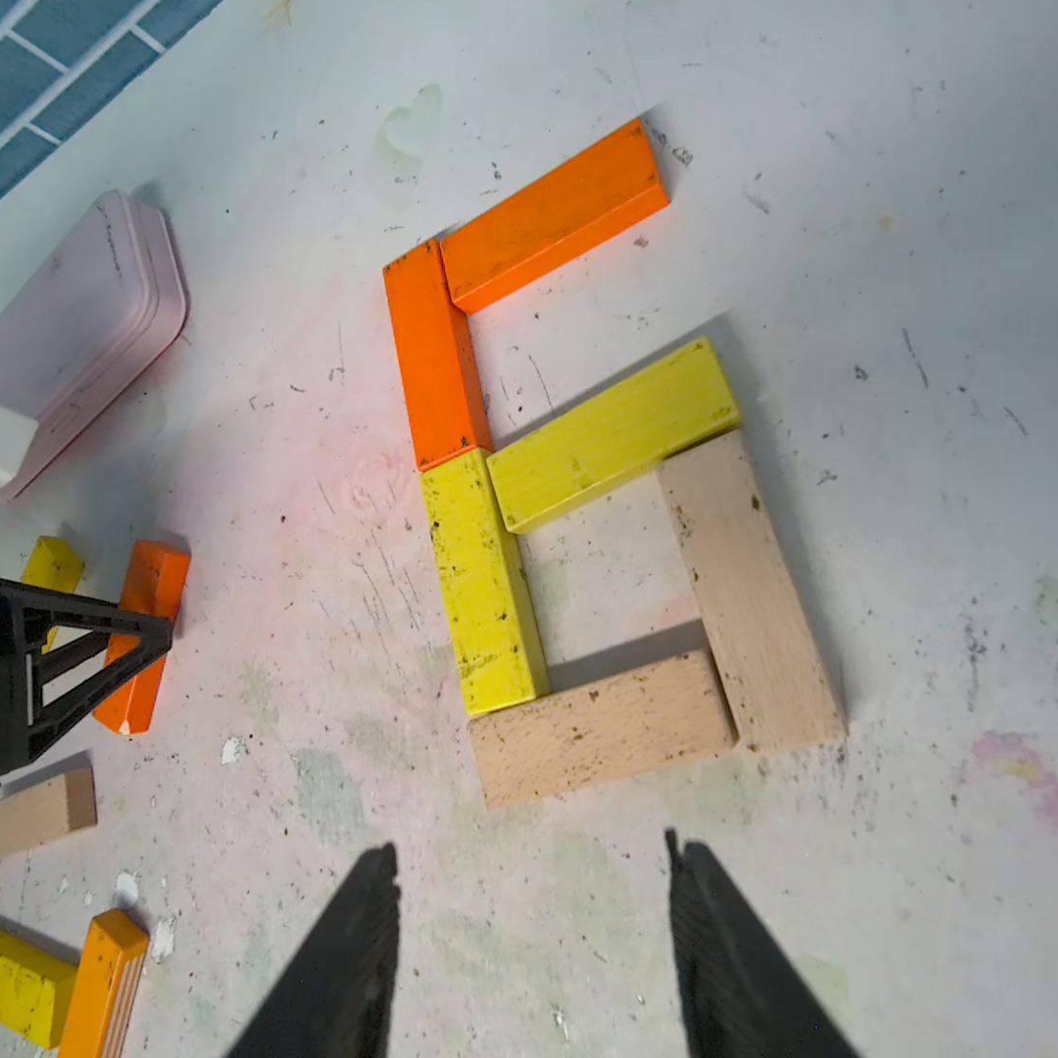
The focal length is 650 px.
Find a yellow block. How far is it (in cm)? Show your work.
Position in the image: (672, 406)
Edge pixels: (496, 495), (725, 379)
Size in the image = sqrt((725 - 496)**2 + (495 - 379)**2) = 257 px
True size ~ 8.8 cm
Depth = focal length * true size / size in the image = 650 * 8.8 / 257 = 22.3 cm
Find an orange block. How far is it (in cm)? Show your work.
Position in the image: (602, 190)
Edge pixels: (449, 285), (654, 160)
Size in the image = sqrt((654 - 449)**2 + (285 - 160)**2) = 240 px
True size ~ 8.9 cm
Depth = focal length * true size / size in the image = 650 * 8.9 / 240 = 24.1 cm
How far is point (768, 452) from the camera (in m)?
0.213
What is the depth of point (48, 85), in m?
0.448
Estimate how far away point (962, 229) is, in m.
0.195
